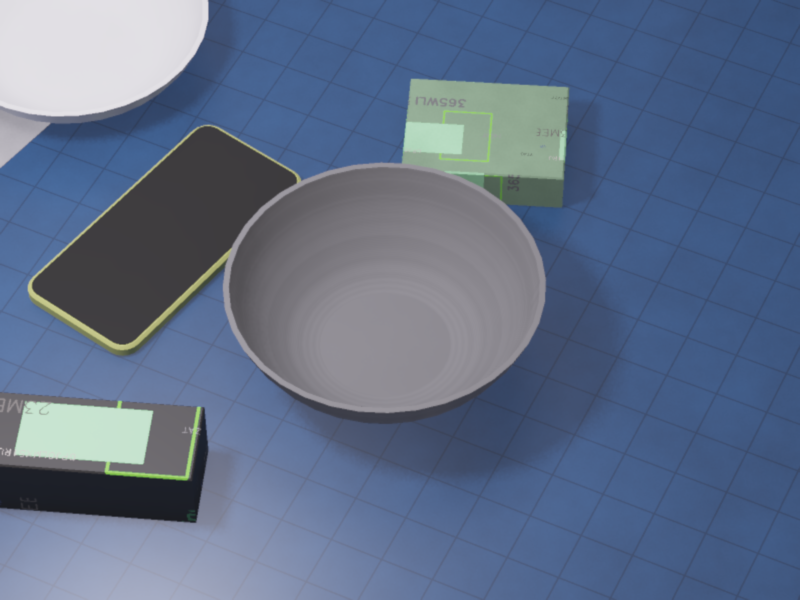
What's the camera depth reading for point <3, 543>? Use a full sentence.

The range from the camera to point <3, 543> is 151 centimeters.

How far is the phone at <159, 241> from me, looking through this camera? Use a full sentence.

The distance between the lens and the phone at <159, 241> is 162 centimeters.

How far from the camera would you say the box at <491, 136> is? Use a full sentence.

The scene depth at the box at <491, 136> is 165 centimeters.

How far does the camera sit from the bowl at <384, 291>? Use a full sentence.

The image puts the bowl at <384, 291> at a depth of 161 centimeters.

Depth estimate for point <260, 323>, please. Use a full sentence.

From the lens, point <260, 323> is about 157 centimeters away.

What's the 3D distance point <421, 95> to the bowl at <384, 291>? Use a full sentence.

The segment joining point <421, 95> and the bowl at <384, 291> has a length of 13 centimeters.

